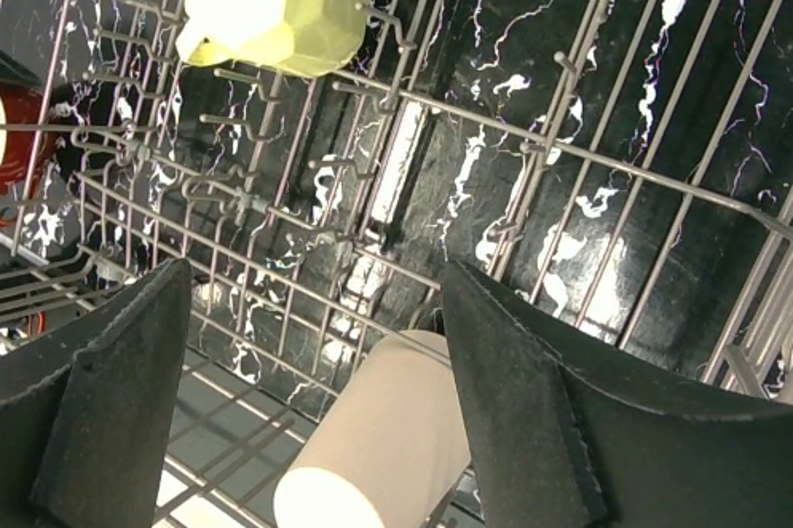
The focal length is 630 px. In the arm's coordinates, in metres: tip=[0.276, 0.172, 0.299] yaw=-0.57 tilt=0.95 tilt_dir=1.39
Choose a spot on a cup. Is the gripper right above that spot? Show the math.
Cup: at (388, 452)
Where the gripper would land: (531, 209)
Gap right in the image ≈ -0.040 m
Gap up in the image ≈ -0.109 m
Image right, in the arm's axes = (cos(yaw), sin(yaw)) = (cos(-0.57), sin(-0.57)) = (0.842, -0.540)
Image up, in the arm's axes = (-sin(yaw), cos(yaw)) = (0.540, 0.842)
Move = gap right × image right + gap up × image up = -0.040 × (0.842, -0.540) + (-0.109) × (0.540, 0.842) = (-0.093, -0.070) m
Goal = tip + move = (0.276, 0.172) + (-0.093, -0.070) = (0.183, 0.102) m
Length of the move = √((-0.093)² + (-0.070)²) = 0.116 m
Lined up (within 0.02 m)? 0.116 ≥ 0.02, so no
